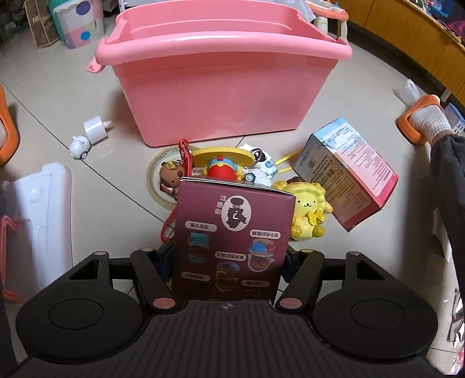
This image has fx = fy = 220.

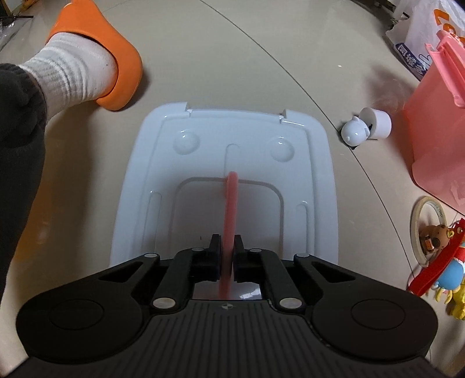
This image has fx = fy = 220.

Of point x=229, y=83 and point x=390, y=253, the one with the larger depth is point x=229, y=83.
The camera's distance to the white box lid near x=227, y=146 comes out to 18.9 cm.
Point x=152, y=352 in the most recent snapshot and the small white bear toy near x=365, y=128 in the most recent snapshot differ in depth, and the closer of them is point x=152, y=352 in the most recent snapshot.
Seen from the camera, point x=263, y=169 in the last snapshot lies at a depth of 18.2 cm.
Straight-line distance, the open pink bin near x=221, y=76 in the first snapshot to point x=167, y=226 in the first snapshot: 16.1 cm.
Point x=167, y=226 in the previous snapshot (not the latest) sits 21.4 cm from the camera.
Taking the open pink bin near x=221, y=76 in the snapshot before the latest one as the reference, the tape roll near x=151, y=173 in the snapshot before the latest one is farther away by 6.2 cm.
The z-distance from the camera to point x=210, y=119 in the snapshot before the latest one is 25.1 cm.
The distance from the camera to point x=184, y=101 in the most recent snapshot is 22.6 cm.
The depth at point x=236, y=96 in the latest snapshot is 22.9 cm.
